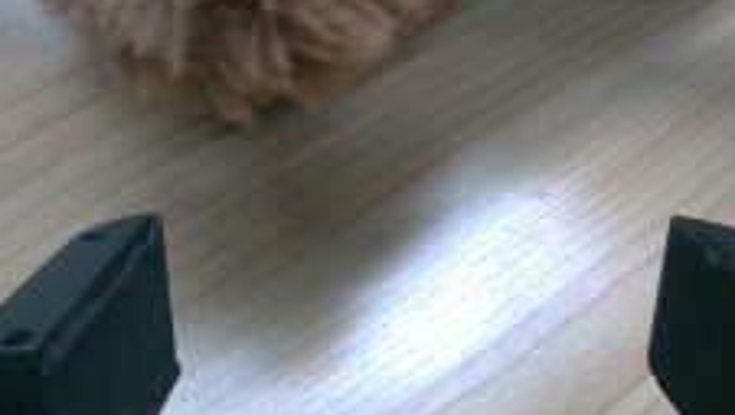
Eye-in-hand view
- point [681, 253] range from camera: 3.9 inches
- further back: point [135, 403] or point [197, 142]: point [197, 142]
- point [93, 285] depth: 3.2 inches
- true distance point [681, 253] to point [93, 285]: 3.0 inches
